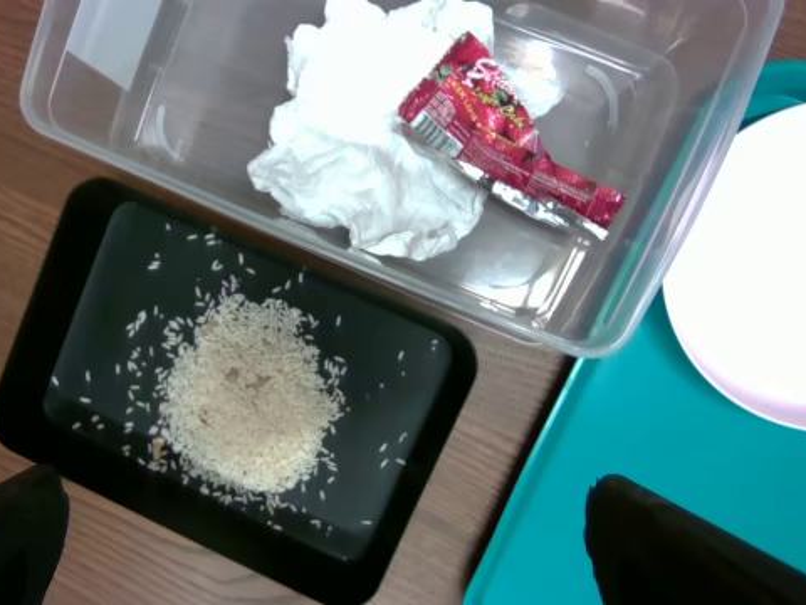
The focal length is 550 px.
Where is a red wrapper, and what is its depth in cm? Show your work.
Position in the image: (464, 111)
Opposite edges: (433, 72), (594, 234)
Apparent size = √((594 − 433)² + (234 − 72)²) = 228 px
True size ≈ 12.9 cm
Distance = focal length × true size ÷ apparent size = 550 × 12.9 ÷ 228 = 31.1 cm
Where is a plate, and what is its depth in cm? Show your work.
Position in the image: (766, 278)
Opposite edges: (764, 120), (764, 417)
Apparent size = 417 − 120 = 297 px
True size ≈ 17.2 cm
Distance = focal length × true size ÷ apparent size = 550 × 17.2 ÷ 297 = 31.9 cm
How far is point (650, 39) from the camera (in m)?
0.325
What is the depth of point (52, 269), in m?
0.363
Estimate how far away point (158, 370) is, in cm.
37.5
